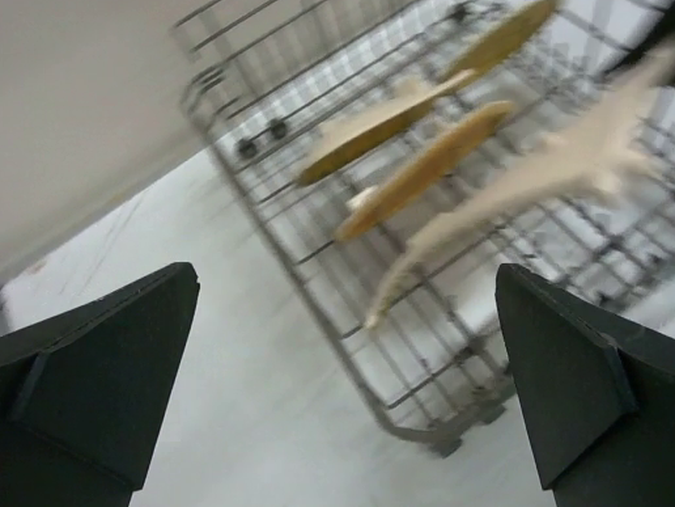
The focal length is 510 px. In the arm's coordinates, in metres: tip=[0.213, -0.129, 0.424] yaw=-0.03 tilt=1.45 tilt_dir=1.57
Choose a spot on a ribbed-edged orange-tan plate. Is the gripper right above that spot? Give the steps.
Ribbed-edged orange-tan plate: at (378, 203)
Where the gripper would land: (451, 456)
Gap right in the picture ~ -0.039 m
Gap up in the picture ~ 0.192 m
Picture right, in the arm's axes = (cos(yaw), sin(yaw)) = (cos(-0.03), sin(-0.03)) = (1.000, -0.030)
Picture up, in the arm's axes = (-sin(yaw), cos(yaw)) = (0.030, 1.000)
Move = gap right * picture right + gap up * picture up = -0.039 * (1.000, -0.030) + 0.192 * (0.030, 1.000) = (-0.033, 0.193) m
New position = tip + move = (0.213, -0.129) + (-0.033, 0.193) = (0.180, 0.064) m
Length of the move = sqrt((-0.033)**2 + 0.193**2) = 0.196 m
Lined up (within 0.02 m)? 0.196 >= 0.02, so no
